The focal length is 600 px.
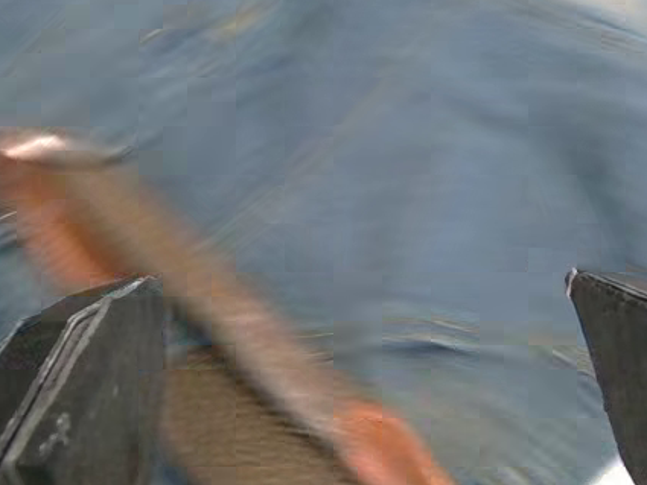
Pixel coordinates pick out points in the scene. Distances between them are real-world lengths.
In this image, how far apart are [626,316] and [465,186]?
0.156 metres

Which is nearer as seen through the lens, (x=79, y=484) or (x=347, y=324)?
(x=79, y=484)

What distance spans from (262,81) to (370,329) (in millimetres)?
131

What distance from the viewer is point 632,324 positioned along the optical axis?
8.3 cm

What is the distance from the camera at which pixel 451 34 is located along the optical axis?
27.7 centimetres

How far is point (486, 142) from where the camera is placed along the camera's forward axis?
0.247 metres

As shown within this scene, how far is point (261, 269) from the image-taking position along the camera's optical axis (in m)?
0.213

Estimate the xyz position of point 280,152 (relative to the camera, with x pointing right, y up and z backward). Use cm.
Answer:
(-1.8, 3.7, -24.7)

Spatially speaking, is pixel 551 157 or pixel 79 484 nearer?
pixel 79 484

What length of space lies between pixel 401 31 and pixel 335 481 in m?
0.203

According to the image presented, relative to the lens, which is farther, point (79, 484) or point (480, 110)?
point (480, 110)

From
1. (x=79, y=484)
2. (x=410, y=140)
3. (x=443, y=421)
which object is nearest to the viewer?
(x=79, y=484)

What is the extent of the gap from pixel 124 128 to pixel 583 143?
0.640ft

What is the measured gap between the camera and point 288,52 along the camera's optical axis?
28.0 cm

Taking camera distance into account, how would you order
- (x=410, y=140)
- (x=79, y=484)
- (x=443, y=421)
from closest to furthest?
(x=79, y=484) → (x=443, y=421) → (x=410, y=140)

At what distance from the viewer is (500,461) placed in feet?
0.623

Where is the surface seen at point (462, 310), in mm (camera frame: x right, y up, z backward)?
(49, -24, -209)

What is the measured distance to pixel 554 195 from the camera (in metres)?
0.235

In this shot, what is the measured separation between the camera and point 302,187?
23.8 centimetres

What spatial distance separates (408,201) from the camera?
0.768ft

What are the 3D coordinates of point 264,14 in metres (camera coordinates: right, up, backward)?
(-0.030, 0.114, -0.298)

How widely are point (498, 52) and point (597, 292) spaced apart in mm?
203

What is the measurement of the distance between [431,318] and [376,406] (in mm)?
36
